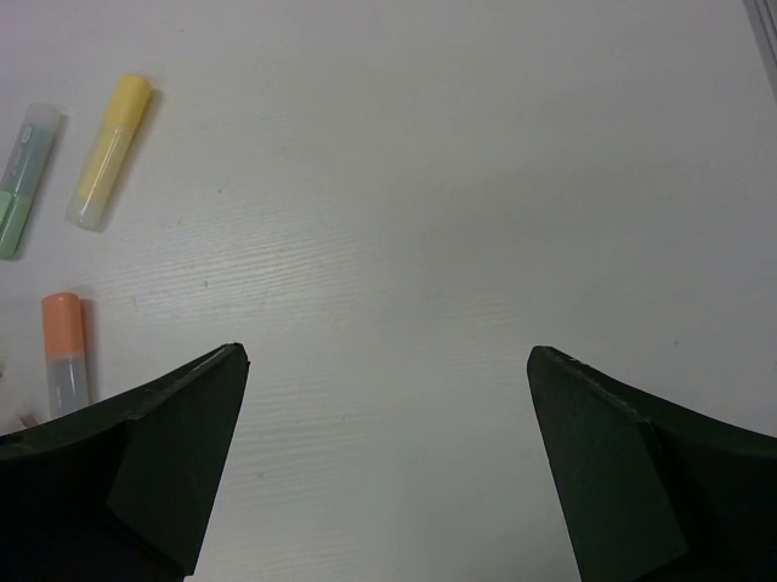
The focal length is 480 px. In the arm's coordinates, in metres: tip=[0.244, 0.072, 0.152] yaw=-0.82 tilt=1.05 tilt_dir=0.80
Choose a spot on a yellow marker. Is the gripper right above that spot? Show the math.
Yellow marker: pixel (123, 115)
Spot straight below the gripper: (409, 370)
Error right in the image ≈ -0.202 m
Error up in the image ≈ 0.180 m
Image right, in the arm's axes = (cos(yaw), sin(yaw)) = (cos(-0.82), sin(-0.82)) = (0.682, -0.731)
Image up, in the arm's axes = (-sin(yaw), cos(yaw)) = (0.731, 0.682)
Move = error right × image right + error up × image up = -0.202 × (0.682, -0.731) + 0.180 × (0.731, 0.682) = (-0.006, 0.270) m
New position = tip + move = (0.244, 0.072) + (-0.006, 0.270) = (0.238, 0.342) m
Length of the move = √((-0.006)² + 0.270²) = 0.270 m
Lined up (within 0.02 m)? 0.270 ≥ 0.02, so no
